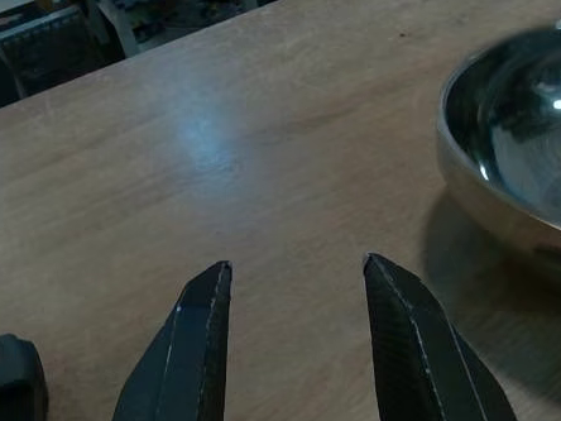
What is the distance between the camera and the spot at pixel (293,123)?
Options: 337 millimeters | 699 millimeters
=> 337 millimeters
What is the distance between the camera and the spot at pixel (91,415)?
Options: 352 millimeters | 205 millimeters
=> 205 millimeters
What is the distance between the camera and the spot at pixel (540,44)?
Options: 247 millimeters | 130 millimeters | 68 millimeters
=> 247 millimeters
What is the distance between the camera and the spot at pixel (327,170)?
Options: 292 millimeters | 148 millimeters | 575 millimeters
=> 292 millimeters
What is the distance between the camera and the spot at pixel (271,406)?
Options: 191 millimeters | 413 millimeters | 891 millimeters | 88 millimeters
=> 191 millimeters
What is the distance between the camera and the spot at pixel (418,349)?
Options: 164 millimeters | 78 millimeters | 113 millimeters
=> 78 millimeters
